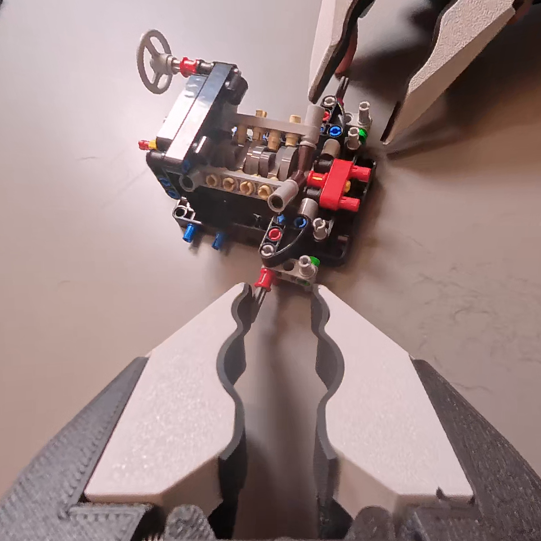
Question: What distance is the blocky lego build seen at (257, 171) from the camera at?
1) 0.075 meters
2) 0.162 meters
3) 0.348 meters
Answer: 2

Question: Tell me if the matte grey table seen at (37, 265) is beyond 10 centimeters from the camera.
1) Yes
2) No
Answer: 1

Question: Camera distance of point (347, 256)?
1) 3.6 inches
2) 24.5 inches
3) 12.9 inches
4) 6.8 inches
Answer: 4

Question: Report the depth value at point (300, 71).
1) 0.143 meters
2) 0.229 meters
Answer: 2

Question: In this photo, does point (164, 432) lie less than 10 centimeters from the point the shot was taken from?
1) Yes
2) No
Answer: 1

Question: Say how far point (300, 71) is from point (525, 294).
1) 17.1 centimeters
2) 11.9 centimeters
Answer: 1

